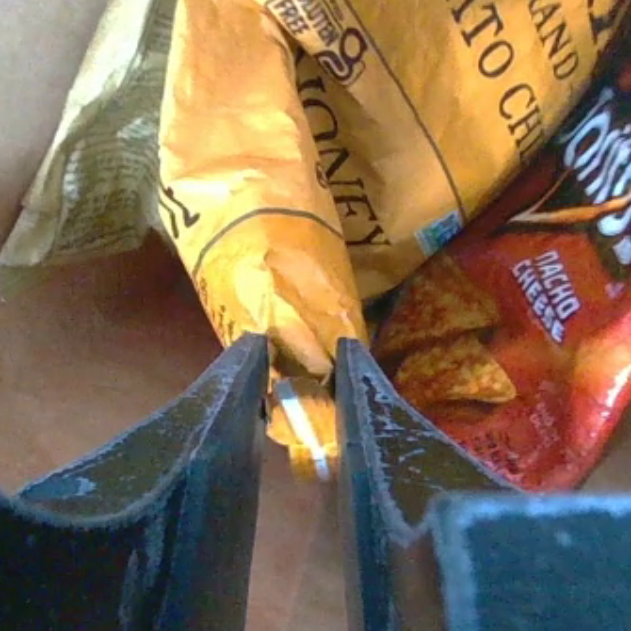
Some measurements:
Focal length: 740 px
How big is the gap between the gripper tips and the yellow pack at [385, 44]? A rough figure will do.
105 millimetres
